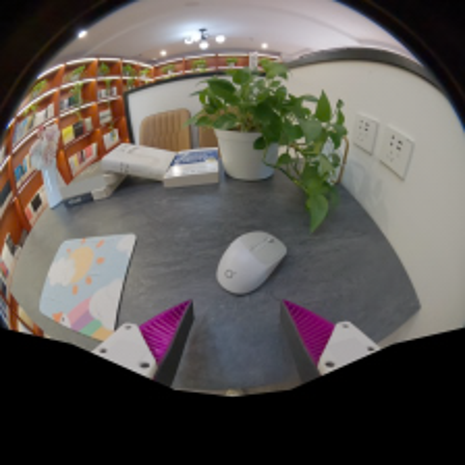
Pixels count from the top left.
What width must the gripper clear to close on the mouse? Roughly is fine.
60 millimeters
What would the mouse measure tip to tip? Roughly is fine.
92 millimeters
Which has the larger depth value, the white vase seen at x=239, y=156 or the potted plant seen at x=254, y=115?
the white vase
